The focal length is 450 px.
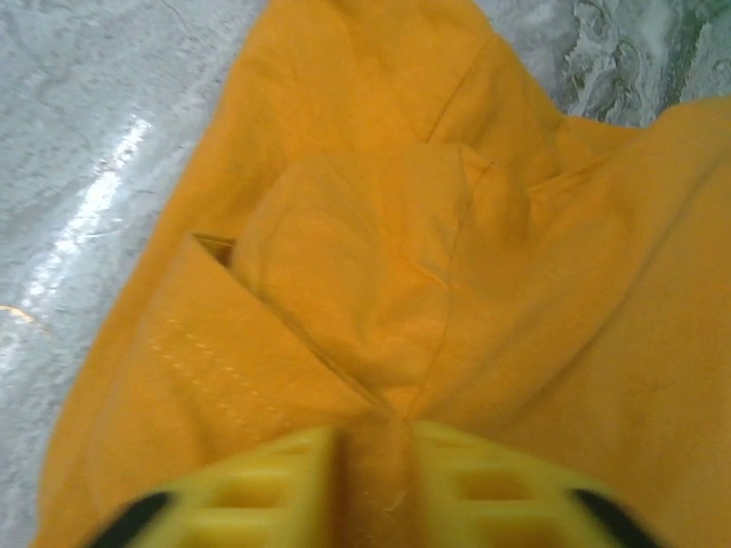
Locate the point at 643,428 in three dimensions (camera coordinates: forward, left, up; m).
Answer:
(0.122, -0.077, -0.043)

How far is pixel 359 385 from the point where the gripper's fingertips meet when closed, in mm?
12

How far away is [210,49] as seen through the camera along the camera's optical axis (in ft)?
0.52

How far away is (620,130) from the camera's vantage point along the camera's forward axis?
181 mm

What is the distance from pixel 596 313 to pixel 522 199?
0.162 ft

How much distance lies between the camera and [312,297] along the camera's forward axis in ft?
0.34

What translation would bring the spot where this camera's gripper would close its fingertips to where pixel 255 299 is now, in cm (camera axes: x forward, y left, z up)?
(0.1, 2.5, 3.0)

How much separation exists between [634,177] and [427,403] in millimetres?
100

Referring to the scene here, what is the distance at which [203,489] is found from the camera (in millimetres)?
67

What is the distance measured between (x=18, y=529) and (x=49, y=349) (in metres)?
0.05

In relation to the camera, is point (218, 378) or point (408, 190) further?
point (408, 190)

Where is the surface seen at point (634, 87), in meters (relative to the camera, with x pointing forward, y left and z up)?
(0.203, -0.123, 0.086)

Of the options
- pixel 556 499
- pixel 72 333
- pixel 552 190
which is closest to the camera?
pixel 556 499

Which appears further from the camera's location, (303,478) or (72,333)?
(72,333)

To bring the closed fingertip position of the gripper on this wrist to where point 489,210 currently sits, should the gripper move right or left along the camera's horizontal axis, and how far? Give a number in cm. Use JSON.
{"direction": "right", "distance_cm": 3.8}

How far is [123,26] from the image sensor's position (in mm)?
153

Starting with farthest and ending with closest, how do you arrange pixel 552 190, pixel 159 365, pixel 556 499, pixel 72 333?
pixel 552 190 > pixel 72 333 > pixel 159 365 > pixel 556 499

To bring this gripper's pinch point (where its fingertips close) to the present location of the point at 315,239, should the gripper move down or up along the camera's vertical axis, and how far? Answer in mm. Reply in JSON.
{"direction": "up", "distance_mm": 44}

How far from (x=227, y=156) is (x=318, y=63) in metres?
0.05

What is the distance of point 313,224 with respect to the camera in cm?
11.3

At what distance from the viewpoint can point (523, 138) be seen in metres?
0.16

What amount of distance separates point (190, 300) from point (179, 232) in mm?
44

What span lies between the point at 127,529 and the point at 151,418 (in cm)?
3.4

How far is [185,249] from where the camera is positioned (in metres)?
0.10

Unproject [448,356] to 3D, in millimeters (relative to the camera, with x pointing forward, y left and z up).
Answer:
(101, -18, -19)

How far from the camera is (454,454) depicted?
0.244 feet
